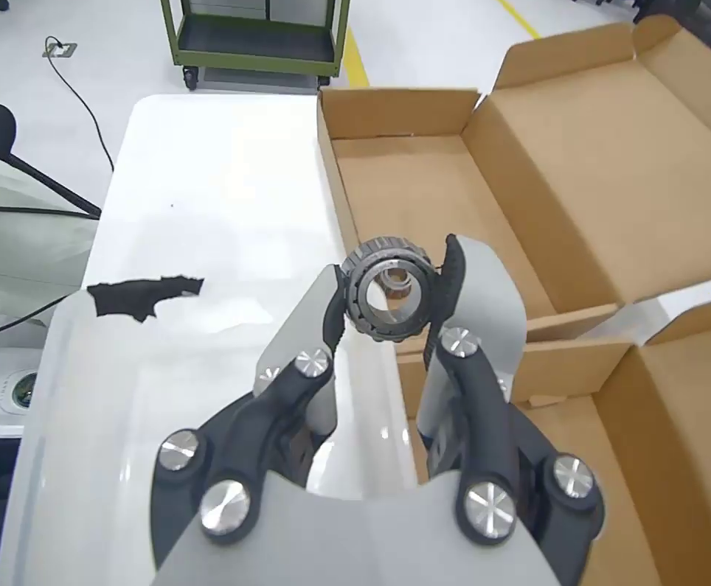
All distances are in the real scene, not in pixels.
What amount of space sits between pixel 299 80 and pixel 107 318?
1575 mm

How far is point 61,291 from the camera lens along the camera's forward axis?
18.76 inches

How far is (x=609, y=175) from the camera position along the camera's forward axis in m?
0.338

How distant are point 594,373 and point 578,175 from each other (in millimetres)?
204

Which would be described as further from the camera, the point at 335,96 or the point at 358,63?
the point at 358,63

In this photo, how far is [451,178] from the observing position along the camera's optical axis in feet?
1.401

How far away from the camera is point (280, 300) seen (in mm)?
331

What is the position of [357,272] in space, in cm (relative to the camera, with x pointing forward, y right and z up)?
(12.4, 0.0, 0.7)

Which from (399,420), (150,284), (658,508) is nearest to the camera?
(399,420)

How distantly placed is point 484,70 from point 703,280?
1.909m

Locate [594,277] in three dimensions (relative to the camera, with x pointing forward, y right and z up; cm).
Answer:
(30.8, 21.9, 1.3)

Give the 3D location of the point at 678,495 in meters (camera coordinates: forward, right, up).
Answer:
(0.231, 0.229, -0.146)

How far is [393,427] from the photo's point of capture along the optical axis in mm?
199

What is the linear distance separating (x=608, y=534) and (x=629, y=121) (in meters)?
0.414

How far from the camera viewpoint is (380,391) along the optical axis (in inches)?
8.91

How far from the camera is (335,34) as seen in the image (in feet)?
4.358

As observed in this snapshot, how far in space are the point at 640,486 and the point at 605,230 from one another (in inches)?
8.66

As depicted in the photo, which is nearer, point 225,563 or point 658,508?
point 225,563

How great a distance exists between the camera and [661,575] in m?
0.241

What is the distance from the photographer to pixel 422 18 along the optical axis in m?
1.941

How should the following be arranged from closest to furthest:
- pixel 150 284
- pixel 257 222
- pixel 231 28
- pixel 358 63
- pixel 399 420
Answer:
pixel 399 420
pixel 150 284
pixel 257 222
pixel 231 28
pixel 358 63

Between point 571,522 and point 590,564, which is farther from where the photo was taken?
point 590,564

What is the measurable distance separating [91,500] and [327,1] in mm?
1764
